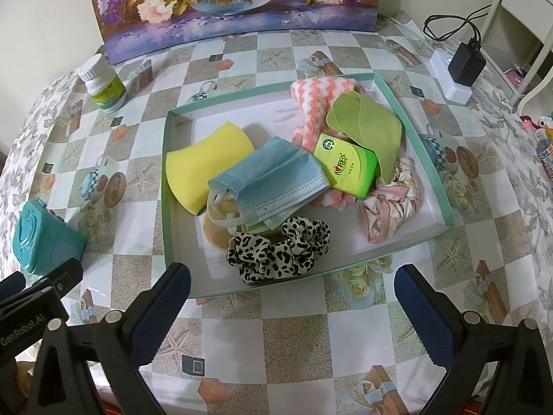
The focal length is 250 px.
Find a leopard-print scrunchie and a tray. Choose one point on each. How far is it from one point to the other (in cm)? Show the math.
Leopard-print scrunchie: pixel (260, 261), depth ≈ 18.5 cm
Tray: pixel (266, 112), depth ≈ 31.5 cm
Gap across the image ≈ 16.1 cm
Depth gap = 31.5 − 18.5 = 13.0 cm
Distance = √(gap across the image² + depth gap²) = √(16.1² + 13.0²) = 20.7 cm
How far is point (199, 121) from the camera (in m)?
0.31
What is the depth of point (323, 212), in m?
0.26
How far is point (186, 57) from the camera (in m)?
0.39
